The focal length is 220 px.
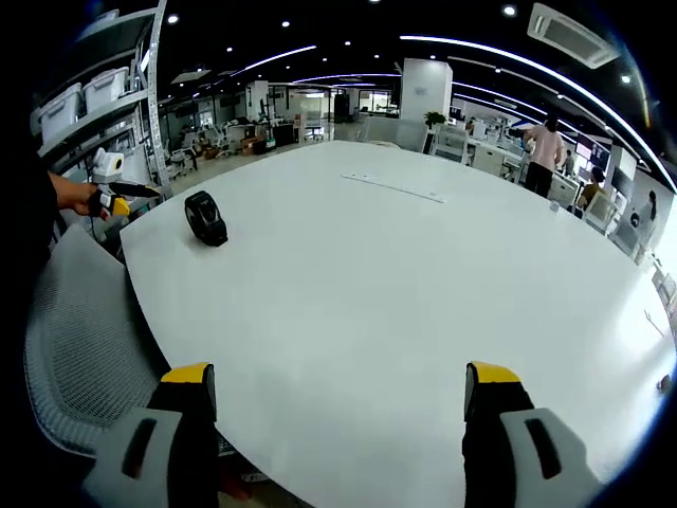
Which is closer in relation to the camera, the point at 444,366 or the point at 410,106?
the point at 444,366

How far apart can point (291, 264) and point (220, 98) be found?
6974 millimetres

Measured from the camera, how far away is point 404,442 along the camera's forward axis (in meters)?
0.136

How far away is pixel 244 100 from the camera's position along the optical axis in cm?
457.6

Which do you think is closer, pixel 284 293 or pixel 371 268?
pixel 284 293

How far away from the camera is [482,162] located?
7.702 feet

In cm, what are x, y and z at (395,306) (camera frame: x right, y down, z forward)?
(6.4, 5.2, 25.6)

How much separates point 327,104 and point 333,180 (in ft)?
20.606

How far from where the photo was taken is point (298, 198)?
0.493 metres

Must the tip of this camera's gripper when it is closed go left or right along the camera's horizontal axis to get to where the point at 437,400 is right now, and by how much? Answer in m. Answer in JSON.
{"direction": "right", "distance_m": 0.085}

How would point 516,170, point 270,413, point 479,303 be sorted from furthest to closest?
point 516,170 → point 479,303 → point 270,413

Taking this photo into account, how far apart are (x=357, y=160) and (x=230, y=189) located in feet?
1.541

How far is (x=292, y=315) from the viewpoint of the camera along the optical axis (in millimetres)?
243

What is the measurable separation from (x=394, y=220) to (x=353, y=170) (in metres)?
0.333

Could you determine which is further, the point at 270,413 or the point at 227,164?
the point at 227,164

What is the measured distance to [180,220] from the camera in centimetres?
42.8

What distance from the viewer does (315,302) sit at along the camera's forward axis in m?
0.260

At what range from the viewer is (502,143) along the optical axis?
346.6cm

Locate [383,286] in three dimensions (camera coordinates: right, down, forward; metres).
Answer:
(0.054, 0.031, 0.281)

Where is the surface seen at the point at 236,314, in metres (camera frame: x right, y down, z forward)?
(-0.125, 0.062, 0.240)

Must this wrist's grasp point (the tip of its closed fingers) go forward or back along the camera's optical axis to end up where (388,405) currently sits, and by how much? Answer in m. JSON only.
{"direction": "forward", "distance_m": 0.040}

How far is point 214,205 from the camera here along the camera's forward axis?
0.328m

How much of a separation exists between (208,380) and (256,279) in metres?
0.207

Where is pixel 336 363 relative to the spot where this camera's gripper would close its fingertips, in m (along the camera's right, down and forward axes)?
(-0.008, 0.036, 0.075)

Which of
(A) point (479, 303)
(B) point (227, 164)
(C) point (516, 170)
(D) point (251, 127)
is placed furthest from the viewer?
(D) point (251, 127)

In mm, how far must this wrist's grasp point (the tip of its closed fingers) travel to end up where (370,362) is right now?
87

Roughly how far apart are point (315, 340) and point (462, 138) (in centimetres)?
316.6
